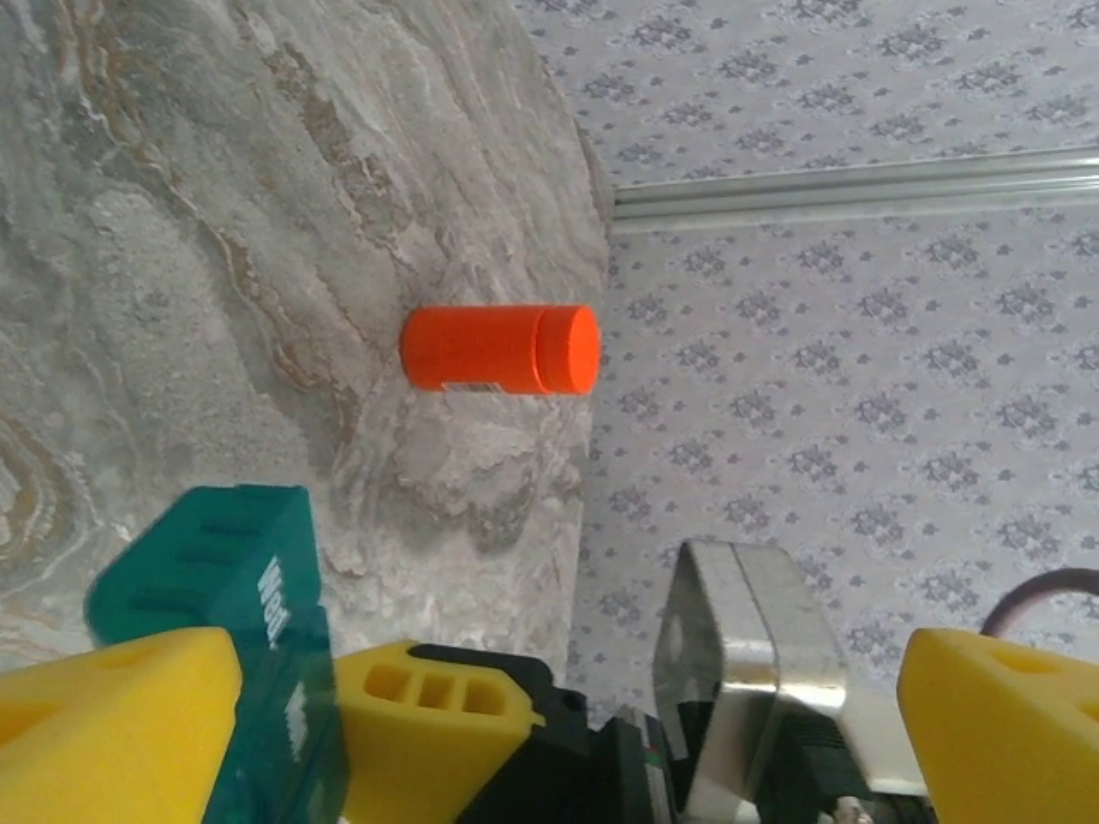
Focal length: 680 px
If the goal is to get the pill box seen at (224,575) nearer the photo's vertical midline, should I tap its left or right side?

Left.

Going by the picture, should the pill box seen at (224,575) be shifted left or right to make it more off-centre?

Left.

